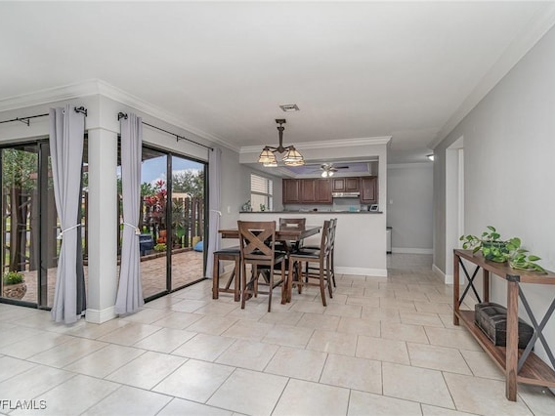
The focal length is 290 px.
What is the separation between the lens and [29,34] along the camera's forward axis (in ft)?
6.99

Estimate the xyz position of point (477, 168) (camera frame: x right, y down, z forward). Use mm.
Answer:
(2185, -432, 3028)

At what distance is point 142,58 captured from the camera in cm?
243

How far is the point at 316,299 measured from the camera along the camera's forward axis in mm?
3651

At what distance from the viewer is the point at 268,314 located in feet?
10.3

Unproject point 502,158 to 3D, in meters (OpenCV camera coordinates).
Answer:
(1.97, -0.43, 2.41)

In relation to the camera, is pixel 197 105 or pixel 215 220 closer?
pixel 197 105

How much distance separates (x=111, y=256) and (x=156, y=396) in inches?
70.3

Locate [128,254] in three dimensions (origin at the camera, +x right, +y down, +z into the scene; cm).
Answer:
(-161, 50, 320)

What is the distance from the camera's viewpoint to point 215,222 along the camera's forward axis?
4759 mm

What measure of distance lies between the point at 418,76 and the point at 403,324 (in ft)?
7.87

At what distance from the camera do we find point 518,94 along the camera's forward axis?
2155mm

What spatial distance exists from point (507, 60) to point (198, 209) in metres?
4.12

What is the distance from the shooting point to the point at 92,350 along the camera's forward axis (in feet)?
7.93

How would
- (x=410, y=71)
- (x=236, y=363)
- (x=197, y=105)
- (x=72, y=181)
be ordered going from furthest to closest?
(x=197, y=105)
(x=72, y=181)
(x=410, y=71)
(x=236, y=363)

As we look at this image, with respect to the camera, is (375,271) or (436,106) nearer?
(436,106)

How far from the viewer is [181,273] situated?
175 inches

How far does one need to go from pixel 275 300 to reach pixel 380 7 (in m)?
3.13

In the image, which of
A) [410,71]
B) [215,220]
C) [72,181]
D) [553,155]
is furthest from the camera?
[215,220]

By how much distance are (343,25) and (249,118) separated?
2216mm

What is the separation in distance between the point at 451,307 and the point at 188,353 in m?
2.90

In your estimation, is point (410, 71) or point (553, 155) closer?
point (553, 155)

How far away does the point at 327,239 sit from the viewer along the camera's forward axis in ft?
11.9
